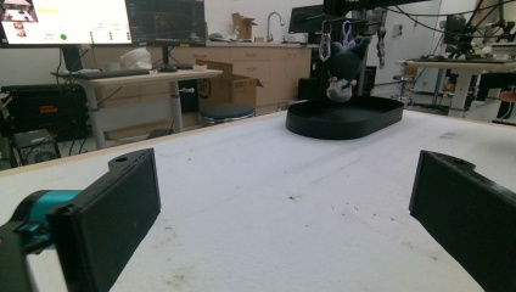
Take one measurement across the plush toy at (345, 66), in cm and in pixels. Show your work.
Physical size ~ 6.6 cm
Edge pixels: (327, 61), (358, 71)
Size in pixels = sqrt((358 - 327)**2 + (71 - 61)**2) = 33 px
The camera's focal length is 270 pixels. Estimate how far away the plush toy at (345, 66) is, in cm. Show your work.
Depth = focal length * physical size / size in pixels = 270 * 6.6 / 33 = 54.0 cm
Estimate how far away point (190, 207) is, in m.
0.243
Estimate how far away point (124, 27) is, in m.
1.591
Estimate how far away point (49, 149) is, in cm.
136.8
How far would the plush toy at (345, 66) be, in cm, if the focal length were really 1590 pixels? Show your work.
Depth = focal length * physical size / size in pixels = 1590 * 6.6 / 33 = 318.0 cm
